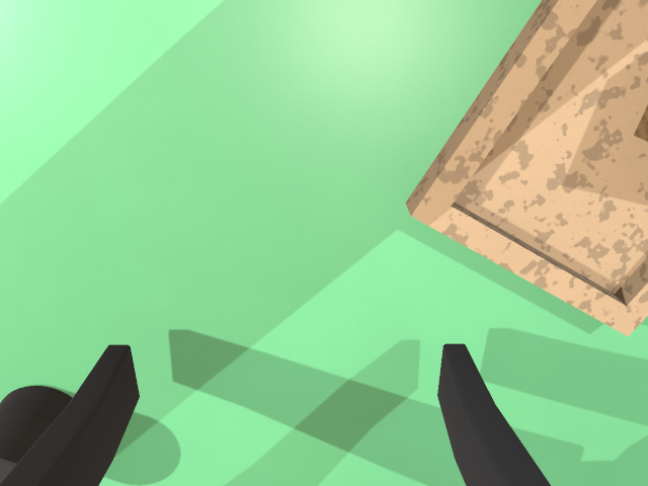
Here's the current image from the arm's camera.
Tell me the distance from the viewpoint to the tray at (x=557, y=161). It's roughly 15.4 centimetres from the lens.
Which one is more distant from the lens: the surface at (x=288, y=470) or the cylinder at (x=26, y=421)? The surface at (x=288, y=470) sits farther back.
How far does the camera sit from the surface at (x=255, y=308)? I'd say 17.5 centimetres.
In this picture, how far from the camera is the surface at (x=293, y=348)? 18.1 centimetres, roughly.
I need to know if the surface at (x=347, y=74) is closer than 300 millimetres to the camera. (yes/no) yes
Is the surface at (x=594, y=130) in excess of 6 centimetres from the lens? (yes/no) yes
